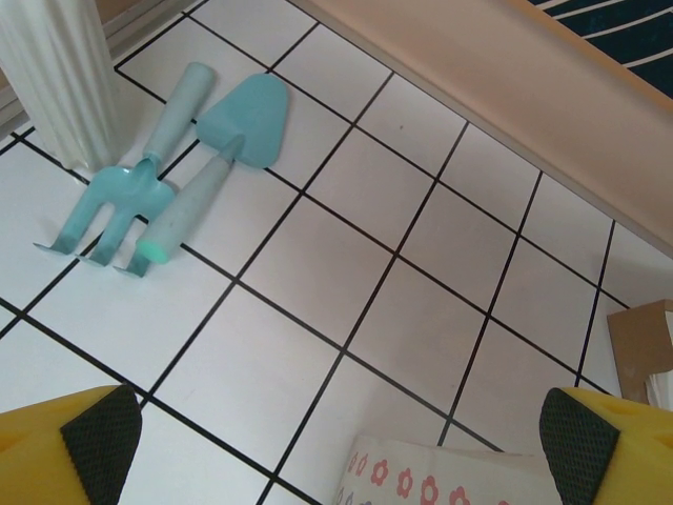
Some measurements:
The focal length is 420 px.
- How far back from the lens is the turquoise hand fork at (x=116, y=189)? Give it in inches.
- 12.4 in.
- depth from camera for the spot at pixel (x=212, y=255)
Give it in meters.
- 0.325 m.
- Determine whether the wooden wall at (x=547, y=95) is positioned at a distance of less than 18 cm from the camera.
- No.
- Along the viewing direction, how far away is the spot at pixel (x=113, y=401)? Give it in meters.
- 0.085 m.
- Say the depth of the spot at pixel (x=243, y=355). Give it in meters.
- 0.302 m.
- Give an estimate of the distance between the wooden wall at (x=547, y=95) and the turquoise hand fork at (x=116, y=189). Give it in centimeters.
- 42.8 cm.
